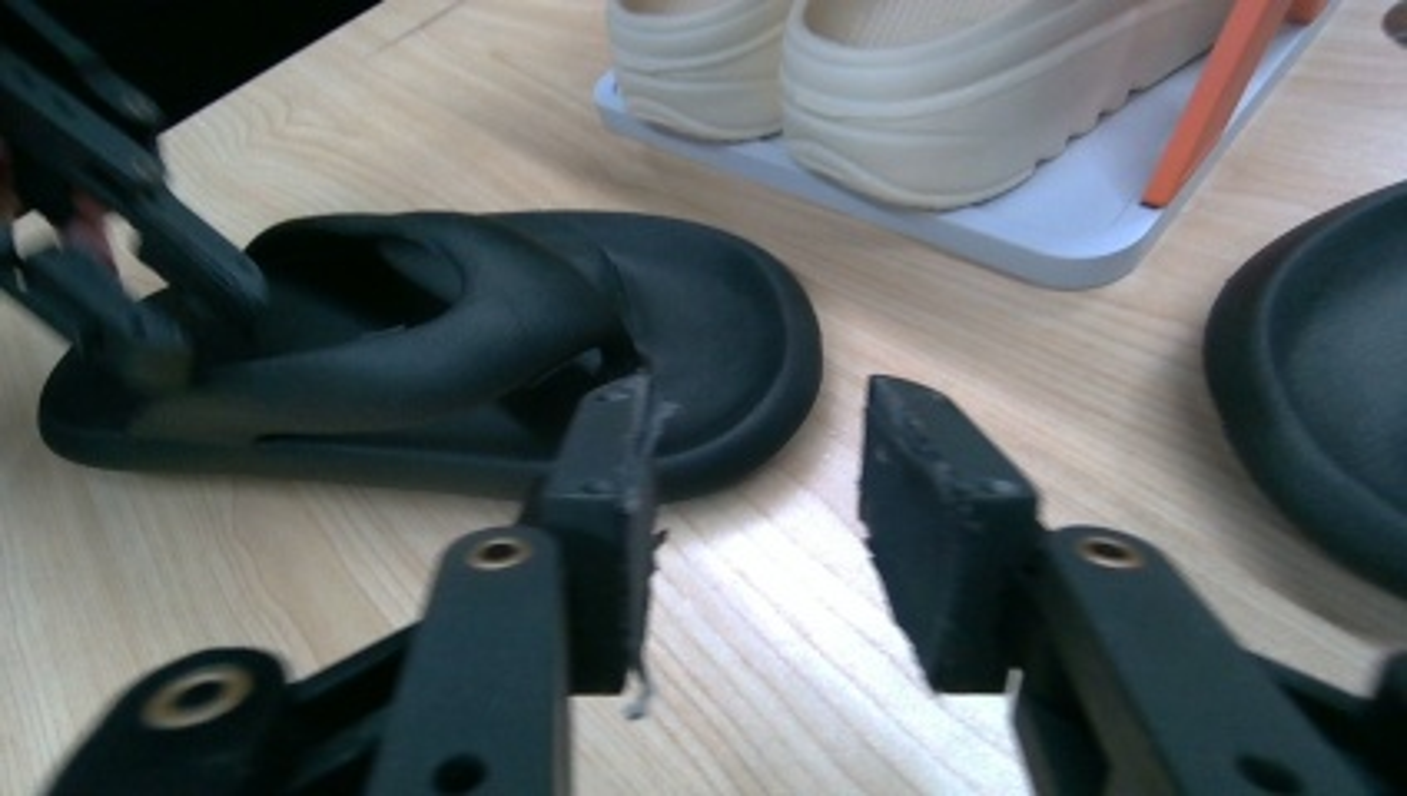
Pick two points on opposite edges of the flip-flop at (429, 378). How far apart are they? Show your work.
True size ≈ 7.8 cm
Edge pixels: (428, 485), (432, 213)
Size in pixels = √((432 − 428)² + (485 − 213)²) = 272 px
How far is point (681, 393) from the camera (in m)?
0.20
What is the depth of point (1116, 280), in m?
0.21
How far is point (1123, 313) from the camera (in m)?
0.20
